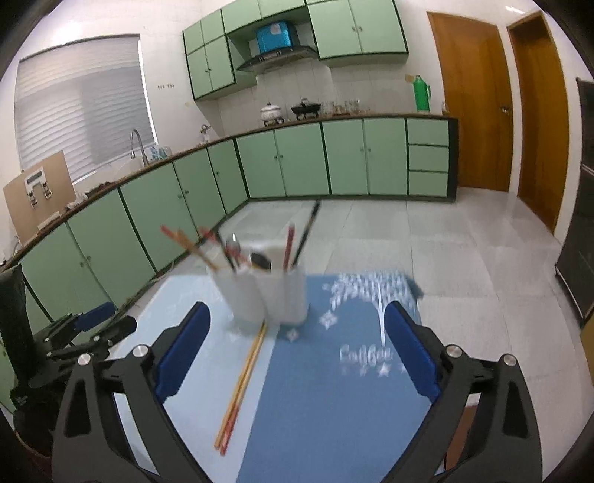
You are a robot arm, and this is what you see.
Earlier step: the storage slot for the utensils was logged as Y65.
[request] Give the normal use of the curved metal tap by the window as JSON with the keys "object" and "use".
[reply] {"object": "tap", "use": "dispensing water at a sink"}
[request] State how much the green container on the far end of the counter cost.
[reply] The photo can't show what the green container cost.
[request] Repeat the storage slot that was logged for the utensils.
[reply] Slot Y65
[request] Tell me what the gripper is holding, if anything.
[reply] The gripper isn't holding anything; its jaws are open and empty.
[request] How long would a straight line from point [393, 211] to the white utensil holder at [267, 294] be?
[reply] 169.0 cm
[request] Please estimate how far the blue table mat at [316, 390] lies from point [107, 245].
[reply] 147.9 cm
